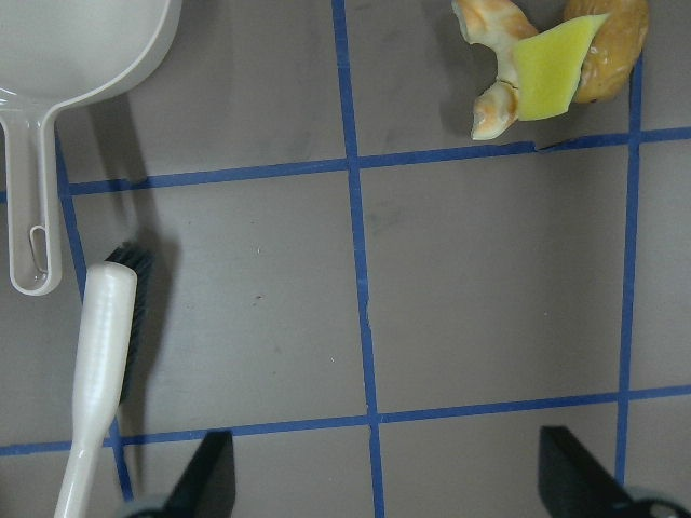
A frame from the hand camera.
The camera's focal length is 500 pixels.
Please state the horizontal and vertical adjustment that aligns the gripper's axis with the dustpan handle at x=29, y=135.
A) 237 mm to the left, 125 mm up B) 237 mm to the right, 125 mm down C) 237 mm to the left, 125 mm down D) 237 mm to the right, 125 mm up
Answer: A
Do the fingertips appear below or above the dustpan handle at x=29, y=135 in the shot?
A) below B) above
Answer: A
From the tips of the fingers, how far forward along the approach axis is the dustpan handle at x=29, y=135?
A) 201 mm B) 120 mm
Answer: A
